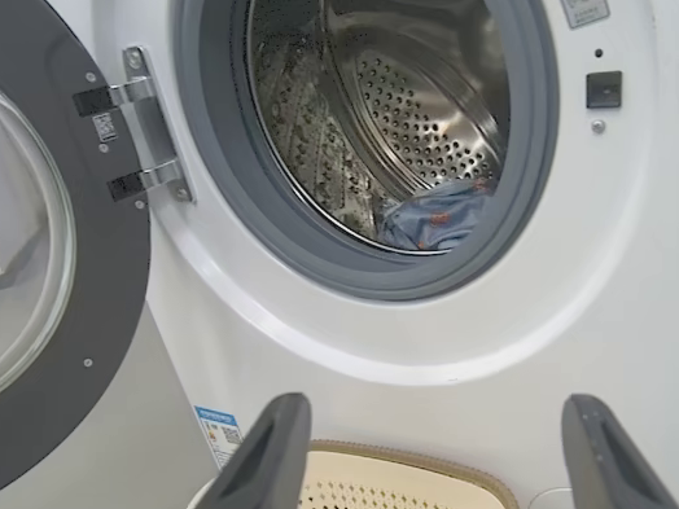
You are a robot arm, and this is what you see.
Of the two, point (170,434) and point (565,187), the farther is point (170,434).
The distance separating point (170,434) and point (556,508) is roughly 58.2 centimeters.
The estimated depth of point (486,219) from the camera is 43.9 centimeters.
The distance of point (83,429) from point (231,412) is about 37.5 centimeters.
